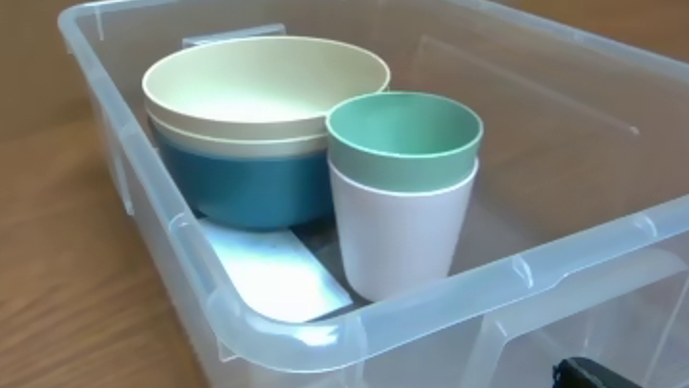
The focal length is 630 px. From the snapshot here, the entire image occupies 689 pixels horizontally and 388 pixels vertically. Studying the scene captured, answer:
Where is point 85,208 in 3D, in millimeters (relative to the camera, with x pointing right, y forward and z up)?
(-197, 452, -11)

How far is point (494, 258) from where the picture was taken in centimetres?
41.4

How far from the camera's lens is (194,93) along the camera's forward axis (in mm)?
439

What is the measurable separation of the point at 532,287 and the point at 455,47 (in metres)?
0.305

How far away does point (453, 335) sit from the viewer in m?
0.205

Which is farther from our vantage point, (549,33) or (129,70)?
(129,70)

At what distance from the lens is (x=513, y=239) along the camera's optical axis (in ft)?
1.420

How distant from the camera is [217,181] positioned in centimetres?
37.7

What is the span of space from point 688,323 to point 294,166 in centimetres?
20.3

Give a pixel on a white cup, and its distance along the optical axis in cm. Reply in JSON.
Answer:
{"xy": [402, 242], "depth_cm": 31.9}

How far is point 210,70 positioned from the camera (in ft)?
1.487

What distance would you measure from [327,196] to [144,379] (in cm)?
15.7

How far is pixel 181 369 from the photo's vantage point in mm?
324

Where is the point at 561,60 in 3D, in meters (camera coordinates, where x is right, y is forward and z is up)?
(0.127, 0.392, 0.081)

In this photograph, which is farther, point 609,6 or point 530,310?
point 609,6

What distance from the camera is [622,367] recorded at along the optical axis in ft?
0.944

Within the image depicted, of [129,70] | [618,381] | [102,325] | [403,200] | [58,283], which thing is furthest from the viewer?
[129,70]

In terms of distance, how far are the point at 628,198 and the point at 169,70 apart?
300mm

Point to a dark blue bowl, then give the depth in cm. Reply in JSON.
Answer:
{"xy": [246, 185], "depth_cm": 37.6}
